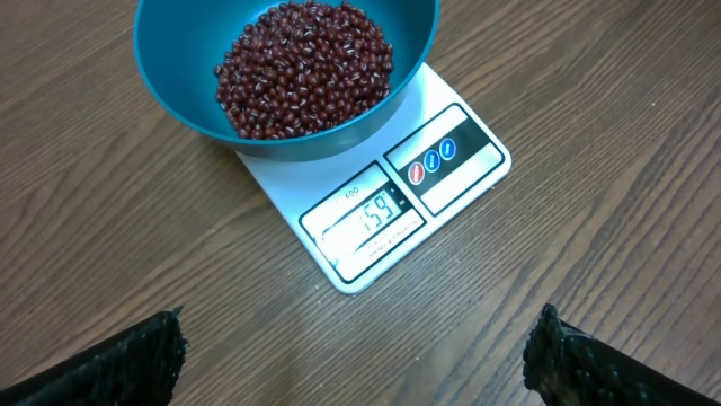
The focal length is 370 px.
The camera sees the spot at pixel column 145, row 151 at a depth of 11.4 in.
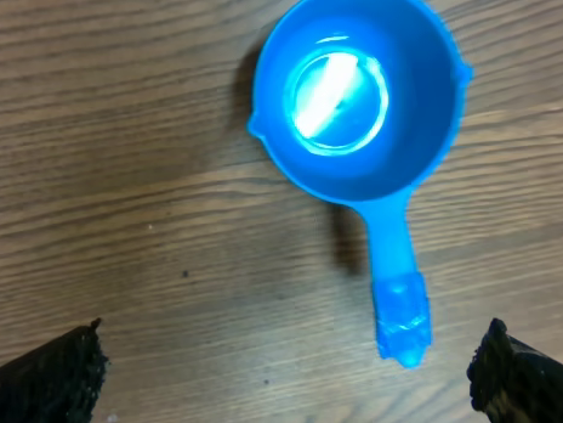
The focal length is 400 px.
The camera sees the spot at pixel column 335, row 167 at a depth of 8.0 in.
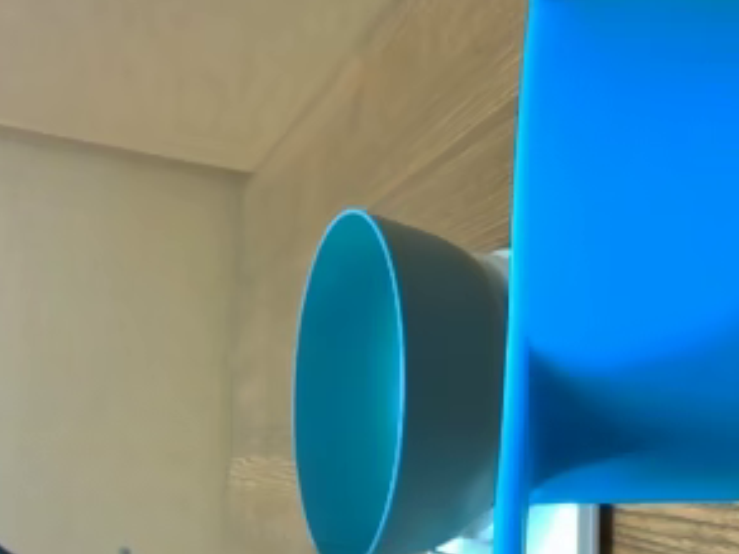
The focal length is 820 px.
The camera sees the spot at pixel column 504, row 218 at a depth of 18.3 in.
